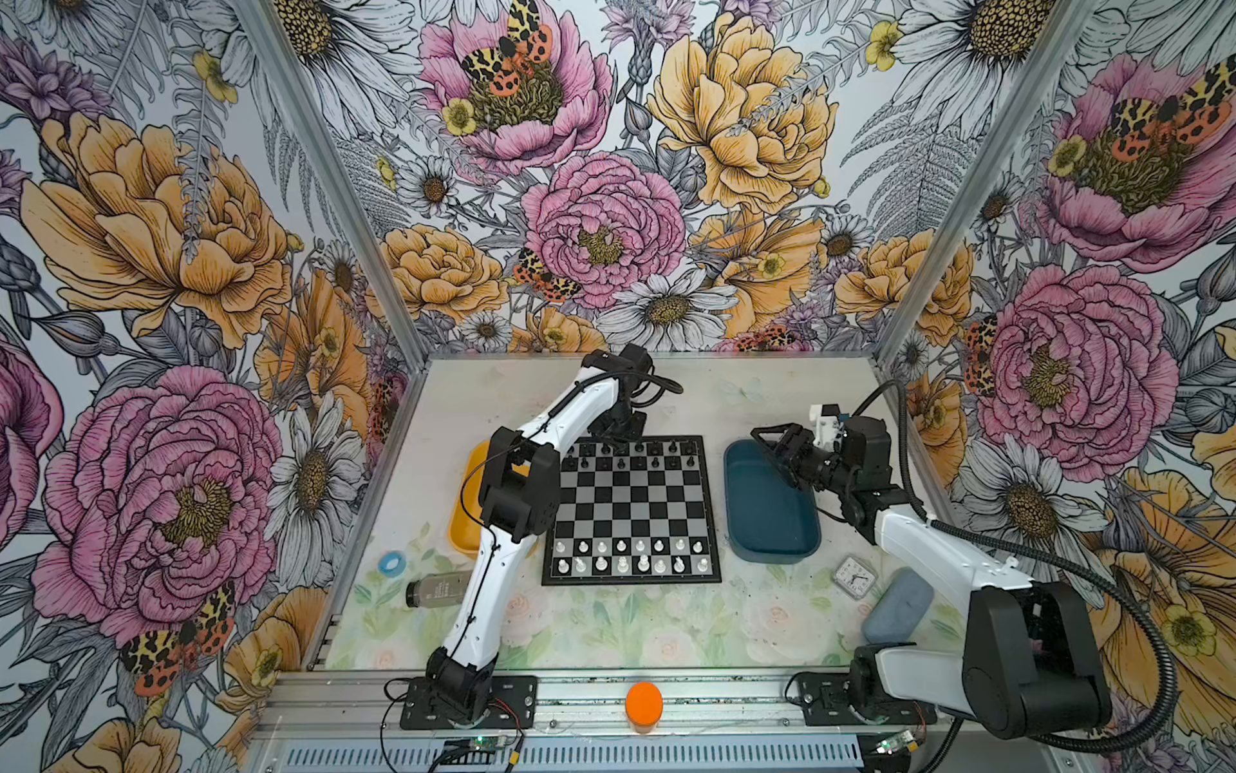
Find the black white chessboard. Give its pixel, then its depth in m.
(629, 509), 0.947 m
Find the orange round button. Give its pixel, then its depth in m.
(644, 703), 0.670 m
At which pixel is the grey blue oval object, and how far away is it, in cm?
(898, 611), 81.2 cm
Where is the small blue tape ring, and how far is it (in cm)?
(392, 563), 89.9 cm
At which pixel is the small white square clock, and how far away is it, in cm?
(853, 576), 86.3 cm
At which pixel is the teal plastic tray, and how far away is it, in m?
(772, 518), 0.932 m
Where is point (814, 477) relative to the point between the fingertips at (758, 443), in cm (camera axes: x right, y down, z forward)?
6.0, 4.3, -10.9
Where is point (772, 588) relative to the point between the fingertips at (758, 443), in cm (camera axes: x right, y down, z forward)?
2.6, 25.7, 0.0
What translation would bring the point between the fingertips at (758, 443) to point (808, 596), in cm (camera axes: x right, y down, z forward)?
8.7, 26.9, -0.6
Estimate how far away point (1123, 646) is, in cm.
67.6
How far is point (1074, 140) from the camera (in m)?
0.74
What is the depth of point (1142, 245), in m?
0.65
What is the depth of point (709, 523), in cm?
92.8
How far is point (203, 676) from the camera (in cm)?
64.6
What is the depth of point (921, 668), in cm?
57.0
